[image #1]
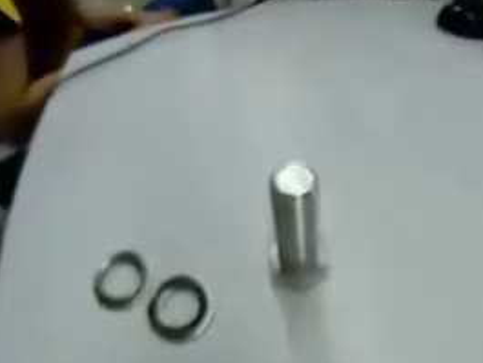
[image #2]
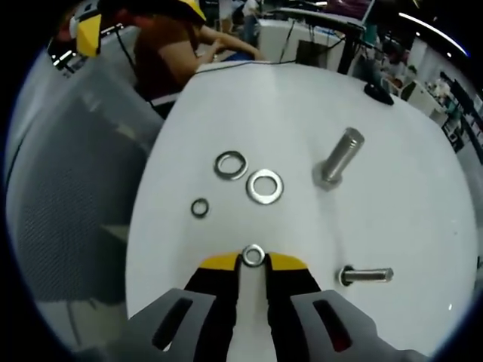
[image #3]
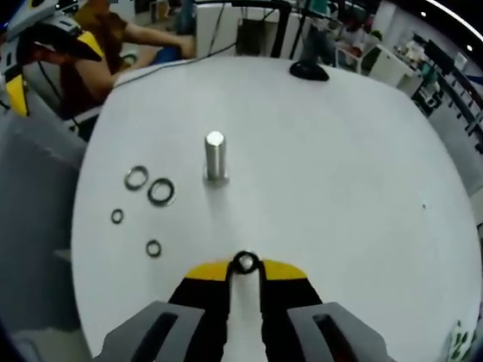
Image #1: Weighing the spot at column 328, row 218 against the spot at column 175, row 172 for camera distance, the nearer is the spot at column 328, row 218.
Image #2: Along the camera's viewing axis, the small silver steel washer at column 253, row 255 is 12.3 centimeters out.
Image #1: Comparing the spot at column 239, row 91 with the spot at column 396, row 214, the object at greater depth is the spot at column 239, row 91.
